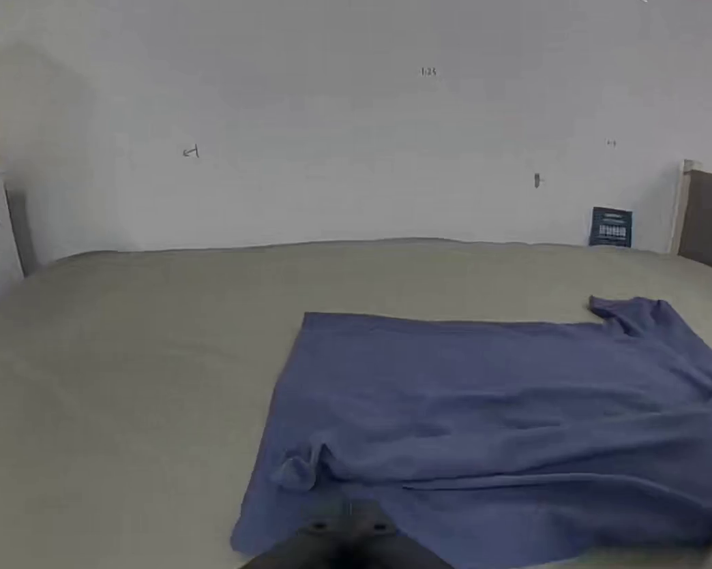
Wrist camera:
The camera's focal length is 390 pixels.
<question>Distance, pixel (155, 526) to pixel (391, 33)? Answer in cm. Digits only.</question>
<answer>112.3</answer>
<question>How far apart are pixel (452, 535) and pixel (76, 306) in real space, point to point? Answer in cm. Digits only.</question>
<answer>70.3</answer>
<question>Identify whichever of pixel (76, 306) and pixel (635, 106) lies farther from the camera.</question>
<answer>pixel (635, 106)</answer>
